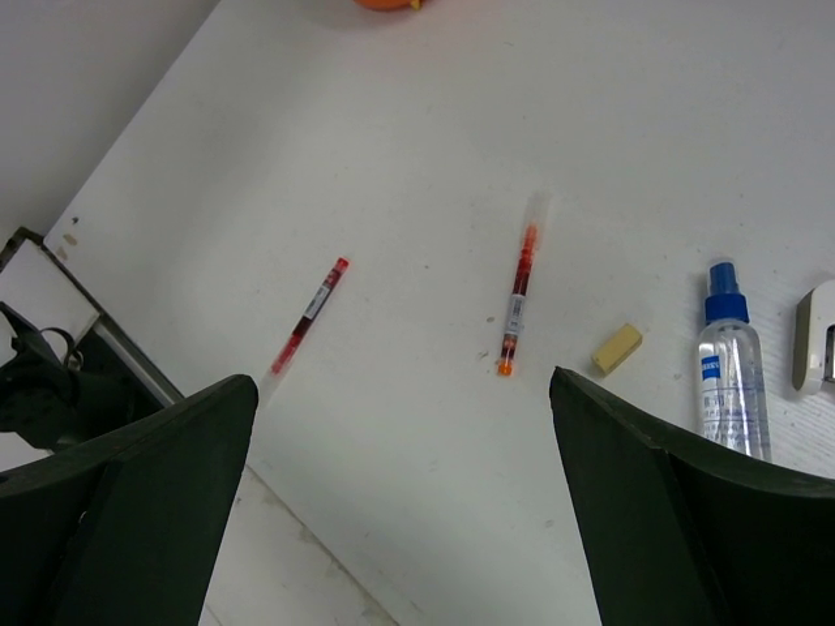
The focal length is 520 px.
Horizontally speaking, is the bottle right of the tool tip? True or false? true
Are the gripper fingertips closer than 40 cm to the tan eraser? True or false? true
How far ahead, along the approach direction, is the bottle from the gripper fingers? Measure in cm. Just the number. 7.3
